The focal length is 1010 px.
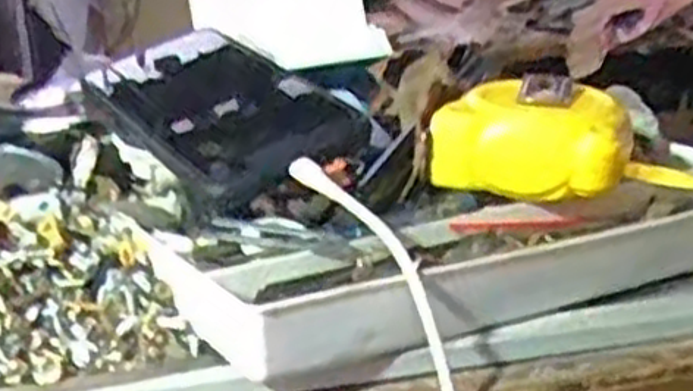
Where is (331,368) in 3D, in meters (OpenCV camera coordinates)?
(-0.005, 0.059, 0.342)

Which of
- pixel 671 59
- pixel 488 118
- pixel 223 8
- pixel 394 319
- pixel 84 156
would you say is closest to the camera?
pixel 394 319

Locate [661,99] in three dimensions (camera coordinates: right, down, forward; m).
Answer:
(0.691, -0.211, 2.250)

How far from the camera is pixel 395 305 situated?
1.126 ft

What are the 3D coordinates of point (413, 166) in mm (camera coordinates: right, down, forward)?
(28, -12, 419)

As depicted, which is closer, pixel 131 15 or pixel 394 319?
pixel 394 319

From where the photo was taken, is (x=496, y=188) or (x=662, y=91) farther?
(x=662, y=91)

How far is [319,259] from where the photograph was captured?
1.235ft

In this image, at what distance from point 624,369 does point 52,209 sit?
24.6cm

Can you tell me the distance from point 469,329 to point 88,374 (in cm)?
13.6

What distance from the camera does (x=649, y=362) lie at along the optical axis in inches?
14.38

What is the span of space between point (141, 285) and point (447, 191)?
0.434 ft

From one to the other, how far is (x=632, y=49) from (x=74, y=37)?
4.033 feet

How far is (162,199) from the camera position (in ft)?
1.468

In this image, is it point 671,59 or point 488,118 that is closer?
point 488,118

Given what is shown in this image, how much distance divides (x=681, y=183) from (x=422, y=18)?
2.221 meters

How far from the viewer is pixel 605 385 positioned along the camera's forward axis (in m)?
0.359

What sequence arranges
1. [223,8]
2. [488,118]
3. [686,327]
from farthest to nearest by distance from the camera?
1. [223,8]
2. [488,118]
3. [686,327]

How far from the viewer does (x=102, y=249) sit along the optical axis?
1.320 ft

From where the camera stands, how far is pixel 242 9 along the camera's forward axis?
60.6cm

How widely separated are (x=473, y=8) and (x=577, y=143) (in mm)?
2071

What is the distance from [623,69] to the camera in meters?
2.171

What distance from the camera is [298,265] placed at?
1.226 ft
